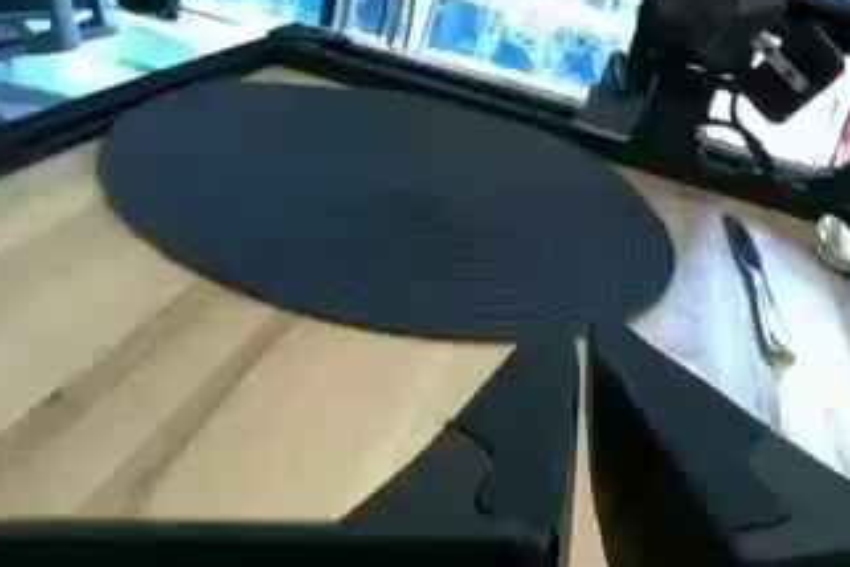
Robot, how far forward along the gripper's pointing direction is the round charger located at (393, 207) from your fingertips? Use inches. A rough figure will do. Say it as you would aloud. Sixteen inches.
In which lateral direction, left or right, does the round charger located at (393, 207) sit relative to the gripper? Left.
